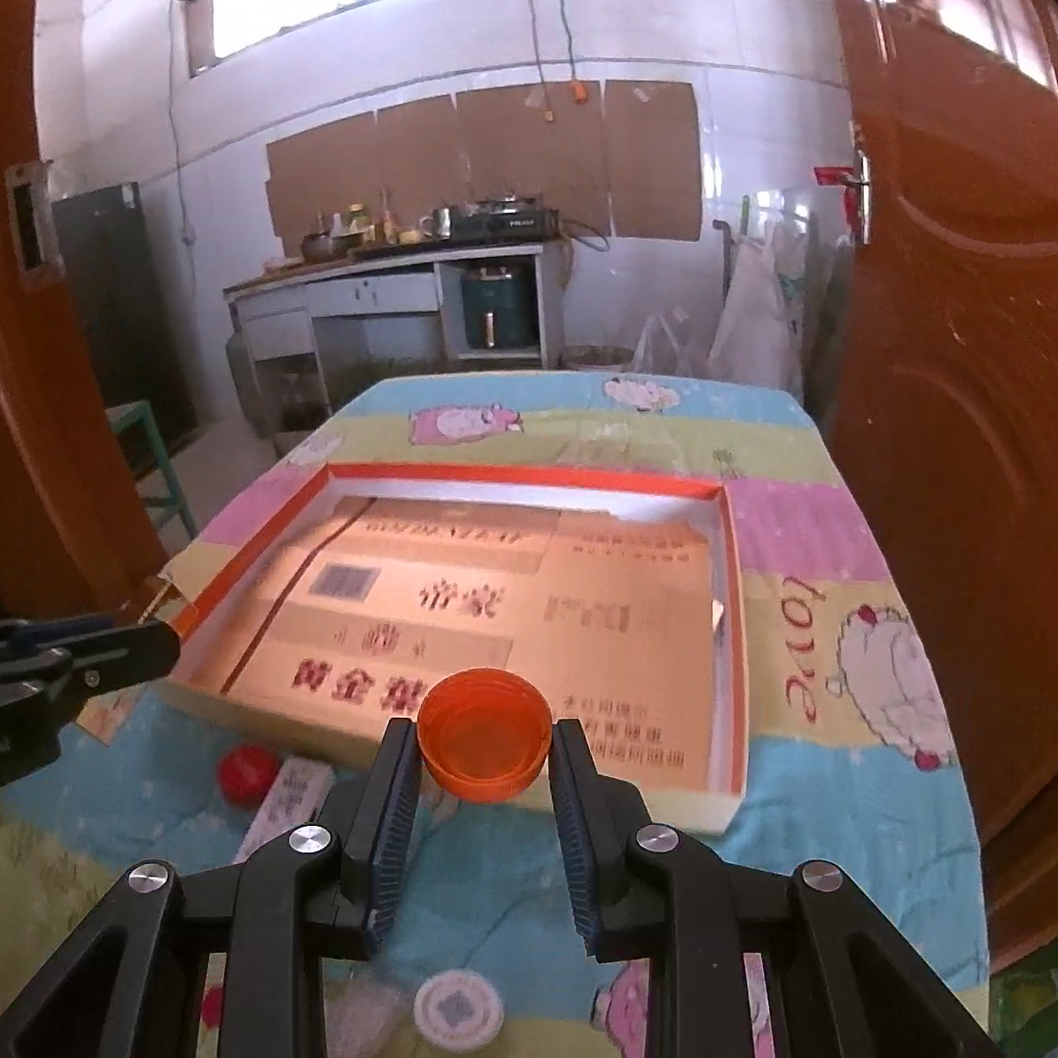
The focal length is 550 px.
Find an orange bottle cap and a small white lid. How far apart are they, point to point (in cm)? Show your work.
Orange bottle cap: at (484, 735), depth ≈ 12.1 cm
Small white lid: at (457, 1010), depth ≈ 14.2 cm
Gap in the image plane ≈ 10.6 cm
Depth gap = 14.2 − 12.1 = 2.1 cm
Total distance = √(gap in the image plane² + depth gap²) = √(10.6² + 2.1²) = 10.8 cm
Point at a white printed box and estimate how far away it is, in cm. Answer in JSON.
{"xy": [291, 806], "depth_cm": 21.3}
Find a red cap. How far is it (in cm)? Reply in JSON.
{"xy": [249, 775], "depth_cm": 22.5}
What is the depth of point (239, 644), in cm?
30.5
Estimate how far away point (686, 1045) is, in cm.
3.8
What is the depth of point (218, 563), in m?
0.378
